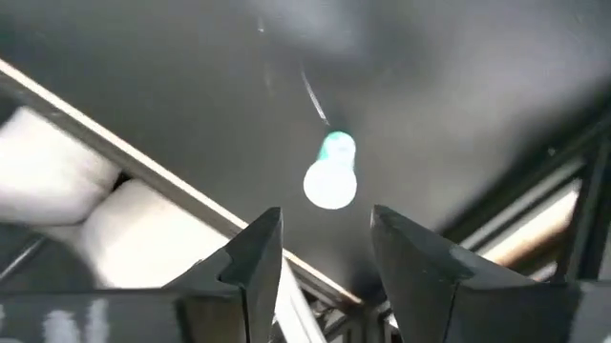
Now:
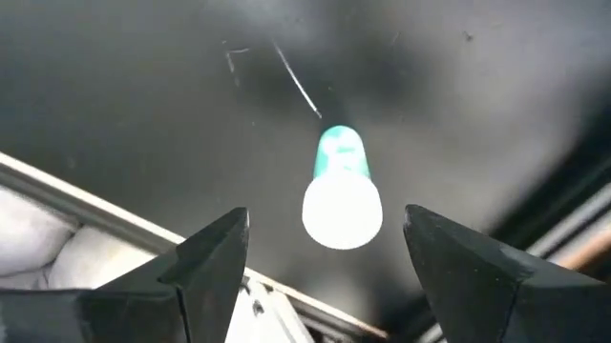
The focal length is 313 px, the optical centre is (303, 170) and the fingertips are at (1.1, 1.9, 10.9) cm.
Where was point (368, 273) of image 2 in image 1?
[350, 249]
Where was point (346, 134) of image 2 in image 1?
[343, 139]
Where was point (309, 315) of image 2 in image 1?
[304, 279]
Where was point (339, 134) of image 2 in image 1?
[338, 138]
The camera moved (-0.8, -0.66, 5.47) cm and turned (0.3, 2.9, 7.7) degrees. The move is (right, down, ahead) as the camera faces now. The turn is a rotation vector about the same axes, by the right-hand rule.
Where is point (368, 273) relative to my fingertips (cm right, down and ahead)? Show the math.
In image 1: (350, 249)
Lens distortion: small
With the camera's turn undone = (350, 249) rotated by (-0.3, -2.9, -7.7) degrees = (344, 244)
Shift in y = 244 - 273 = -29 px
Pixels from centre = 244 - 170 = 74 px
Depth = (focal length * move down - pixels from centre * move ahead) / shift = (313 * (-0.66) - 74 * 5.47) / (-29) = (-206.58 - 404.78) / (-29) = -611.36 / (-29) = 21.1 cm
Right of the camera = (x - centre x) * depth / focal length = (368 - 303) * 21.1 / 313 = 4.4 cm
Down from the camera = (y - centre y) * depth / focal length = (273 - 170) * 21.1 / 313 = 6.9 cm
From the fingertips = (right, down, depth) - fingertips = (4.4, 6.9, 21.1) - (1.1, 1.9, 10.9) = (3.3, 5.0, 10.2) cm
Is that point where the fingertips would close? no
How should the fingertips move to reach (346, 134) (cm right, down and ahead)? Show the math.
In image 1: (343, 139)
Lens distortion: small
With the camera's turn undone = (343, 139) rotated by (-0.3, -2.9, -7.7) degrees = (323, 137)
Shift in x = 323 - 346 = -23 px
Pixels from centre = 323 - 303 = 20 px
Depth = (focal length * move right - pixels from centre * move ahead) / shift = (313 * (-0.8) - 20 * 5.47) / (-23) = (-250.4 - 109.4) / (-23) = -359.8 / (-23) = 15.6 cm
Right of the camera = (x - centre x) * depth / focal length = (346 - 303) * 15.6 / 313 = 2.1 cm
Down from the camera = (y - centre y) * depth / focal length = (134 - 170) * 15.6 / 313 = -1.8 cm
From the fingertips = (right, down, depth) - fingertips = (2.1, -1.8, 15.6) - (1.1, 1.9, 10.9) = (1.0, -3.7, 4.7) cm
Is that point where the fingertips would close? no
